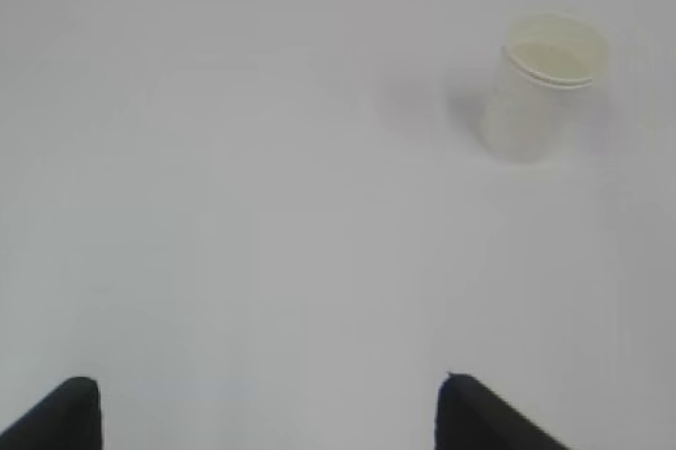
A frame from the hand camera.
grip width for the cup: 0.058 meters.
